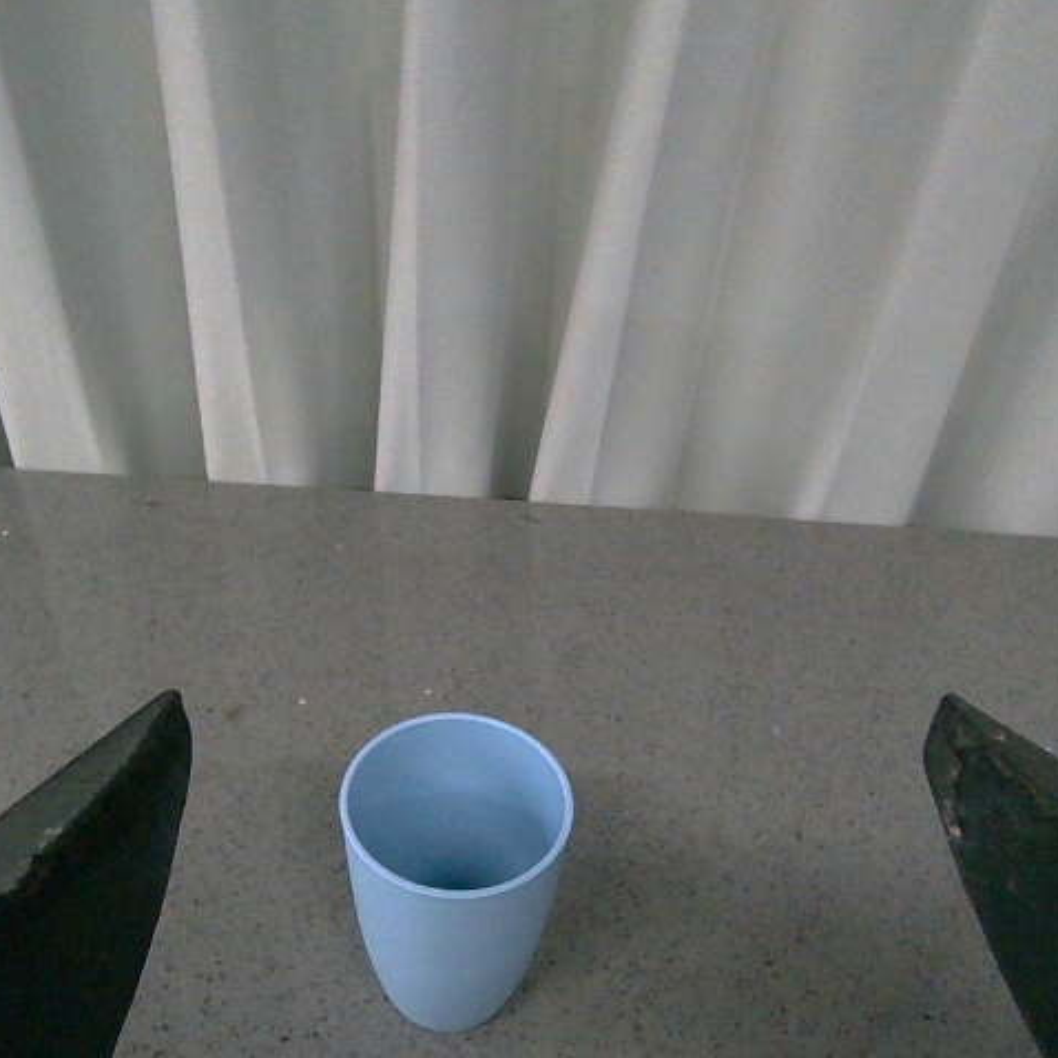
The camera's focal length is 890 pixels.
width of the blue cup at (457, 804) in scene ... 71mm.
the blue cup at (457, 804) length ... 111mm.
